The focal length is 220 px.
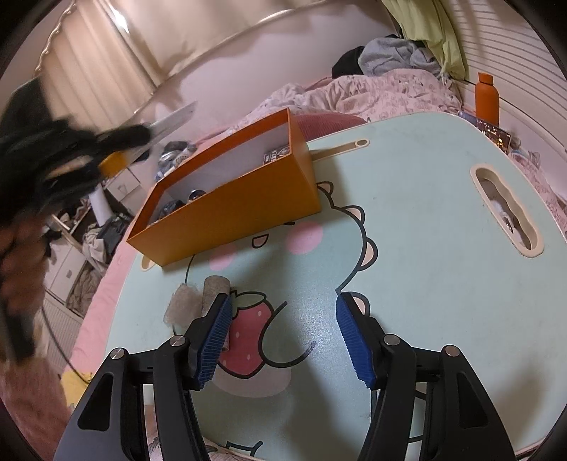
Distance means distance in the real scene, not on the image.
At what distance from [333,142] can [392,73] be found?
757 mm

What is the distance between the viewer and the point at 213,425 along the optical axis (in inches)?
4.82

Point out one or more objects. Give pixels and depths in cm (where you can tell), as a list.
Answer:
- box [241, 209]: 19.2 cm
- mint table [425, 248]: 13.2 cm
- orange bottle [487, 96]

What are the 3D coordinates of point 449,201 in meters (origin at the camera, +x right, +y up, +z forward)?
(0.135, 0.037, 0.138)

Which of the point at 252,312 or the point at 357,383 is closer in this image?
the point at 357,383

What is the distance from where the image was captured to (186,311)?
0.176 meters

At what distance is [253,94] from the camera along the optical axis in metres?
1.080

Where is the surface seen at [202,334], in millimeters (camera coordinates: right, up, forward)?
(-32, -35, 78)

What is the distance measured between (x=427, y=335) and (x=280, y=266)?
0.127m

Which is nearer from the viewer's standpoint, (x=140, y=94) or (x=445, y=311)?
(x=445, y=311)

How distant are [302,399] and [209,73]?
1497 millimetres

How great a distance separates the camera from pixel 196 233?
0.215 m

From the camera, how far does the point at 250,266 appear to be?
0.660 ft

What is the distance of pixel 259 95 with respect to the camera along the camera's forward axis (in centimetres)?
108.8

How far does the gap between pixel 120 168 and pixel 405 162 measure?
0.253 m

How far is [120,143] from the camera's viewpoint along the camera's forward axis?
0.111 metres

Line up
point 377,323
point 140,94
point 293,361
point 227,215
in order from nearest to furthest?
point 377,323, point 293,361, point 227,215, point 140,94

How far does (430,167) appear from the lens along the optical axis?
165mm
